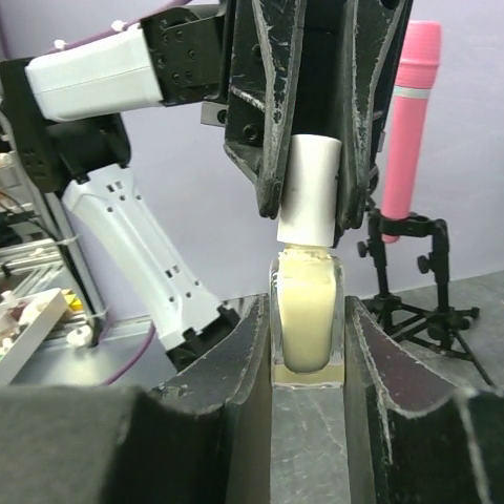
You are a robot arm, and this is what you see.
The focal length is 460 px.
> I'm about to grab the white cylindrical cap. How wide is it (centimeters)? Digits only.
1.4
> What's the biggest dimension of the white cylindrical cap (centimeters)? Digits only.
3.0
